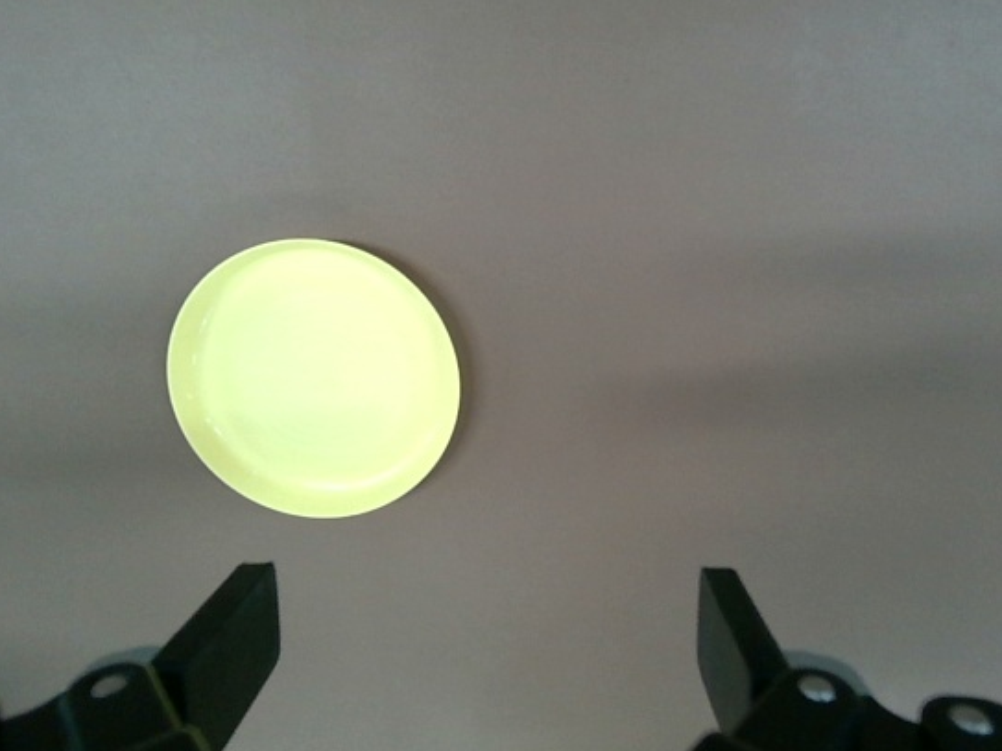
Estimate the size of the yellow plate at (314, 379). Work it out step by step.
True span ≈ 18.5 cm
Edges: (168, 377), (458, 377)
Span in the image = 458 − 168 = 290 px
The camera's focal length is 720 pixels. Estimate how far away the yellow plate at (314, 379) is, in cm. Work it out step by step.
Distance = focal length × true span / span in the image = 720 × 18.5 / 290 = 45.9 cm
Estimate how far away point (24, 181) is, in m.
0.441
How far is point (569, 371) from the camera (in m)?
0.465
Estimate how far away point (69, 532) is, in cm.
49.6
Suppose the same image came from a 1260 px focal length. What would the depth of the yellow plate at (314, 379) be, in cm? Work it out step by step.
Distance = focal length × true span / span in the image = 1260 × 18.5 / 290 = 80.4 cm
